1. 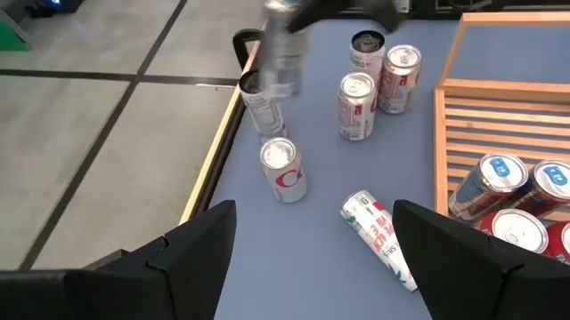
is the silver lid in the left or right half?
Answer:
right
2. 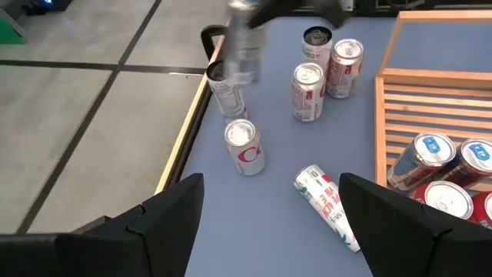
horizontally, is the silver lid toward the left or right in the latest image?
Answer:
right
